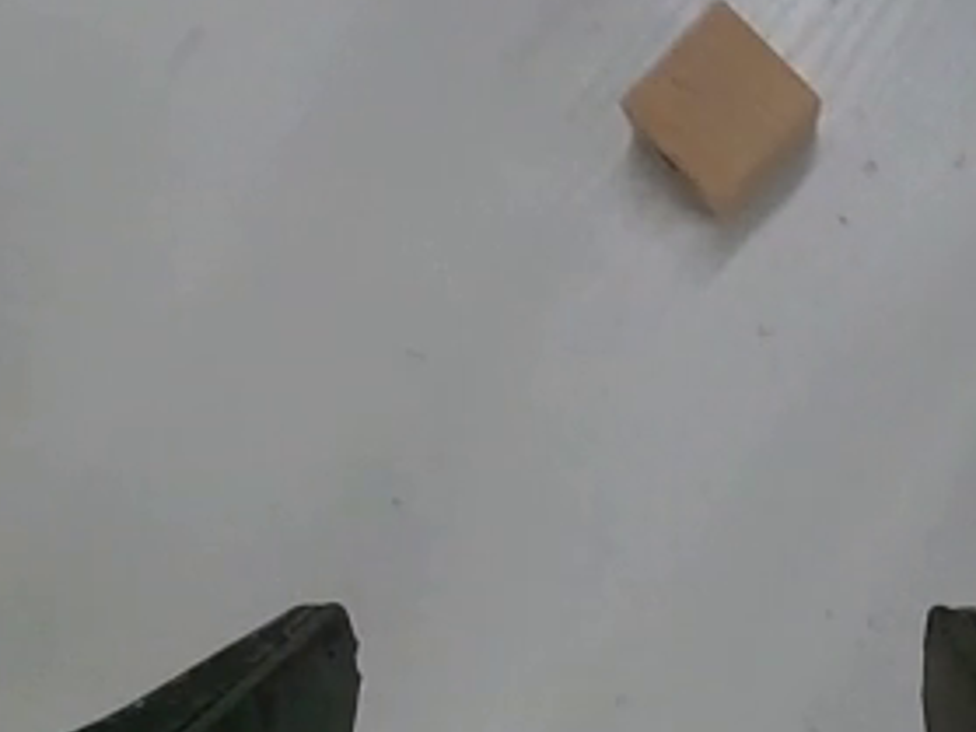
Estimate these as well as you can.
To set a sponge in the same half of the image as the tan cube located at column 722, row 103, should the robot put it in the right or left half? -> Right.
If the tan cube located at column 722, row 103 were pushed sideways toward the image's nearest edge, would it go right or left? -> Right.
